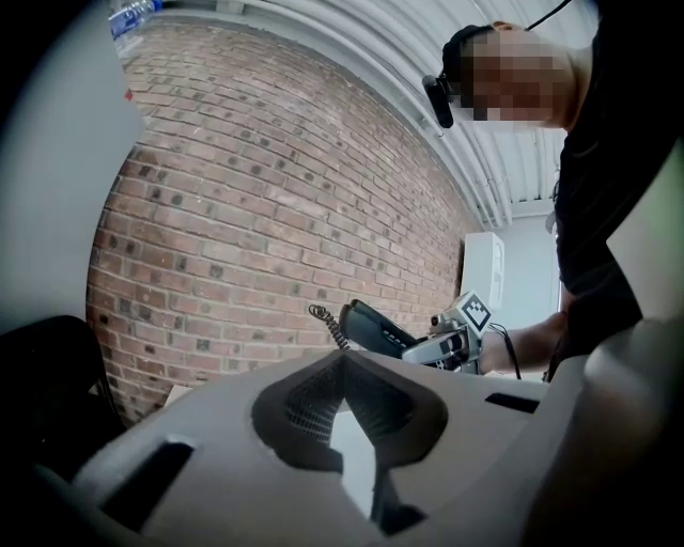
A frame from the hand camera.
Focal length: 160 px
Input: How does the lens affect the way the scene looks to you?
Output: The wide-angle lens makes straight lines look curved and leaves the corners dark.
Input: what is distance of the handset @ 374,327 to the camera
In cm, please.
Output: Approx. 21.4 centimeters.
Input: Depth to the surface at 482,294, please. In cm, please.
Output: Approx. 110.8 centimeters.
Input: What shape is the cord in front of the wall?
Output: A coiled spiral
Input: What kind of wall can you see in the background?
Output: There is a reddish brick wall with pale mortar lines.
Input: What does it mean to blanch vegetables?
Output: Boil them briefly, then cool them quickly
